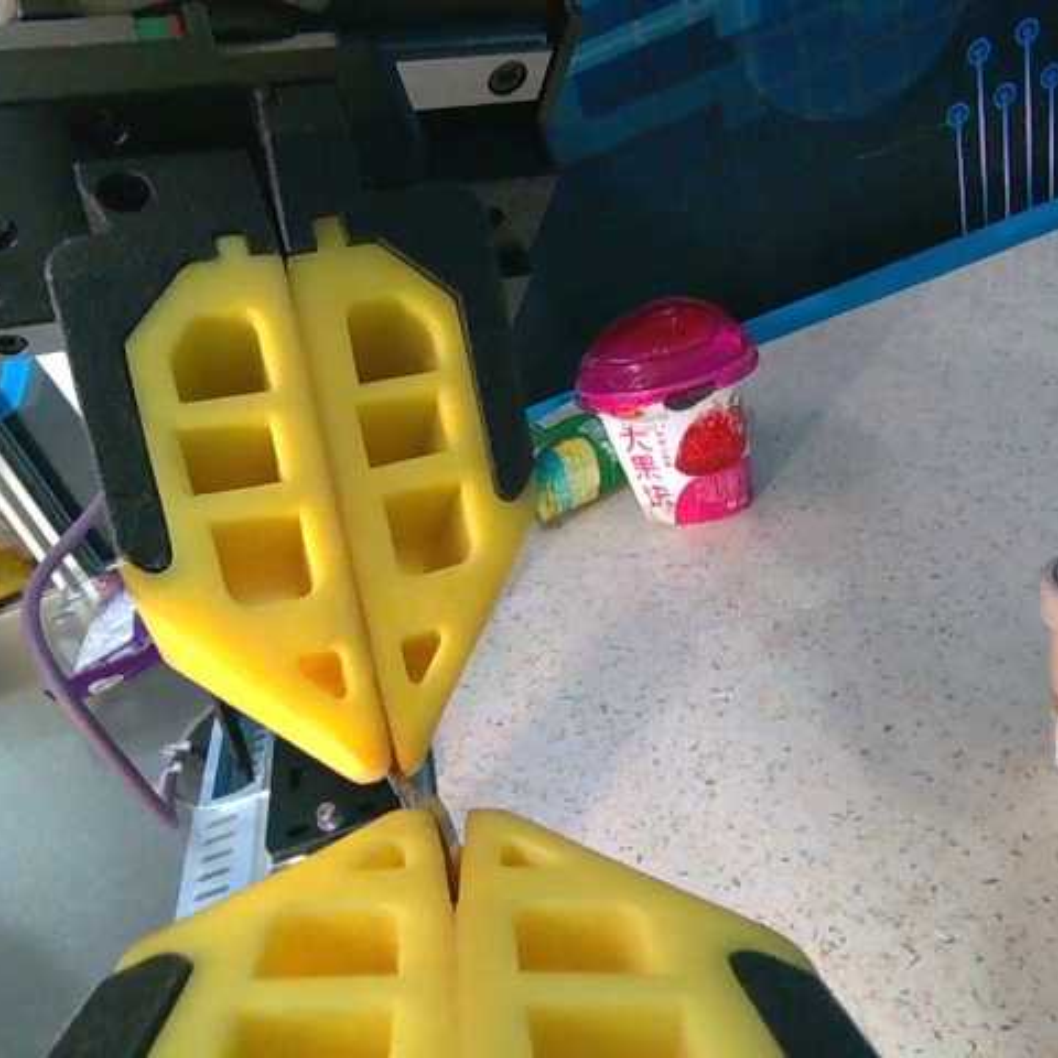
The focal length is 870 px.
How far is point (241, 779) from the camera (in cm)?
47.1
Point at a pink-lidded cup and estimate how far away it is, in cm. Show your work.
Position in the image: (679, 413)
Edges: (659, 520), (670, 298)
Span in the image = sqrt((670 - 659)^2 + (520 - 298)^2) = 222 px
Actual span ≈ 12.7 cm
Distance from the camera = focal length * actual span / span in the image = 870 * 12.7 / 222 = 49.8 cm
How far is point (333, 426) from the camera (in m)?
0.101
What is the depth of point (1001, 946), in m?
0.269
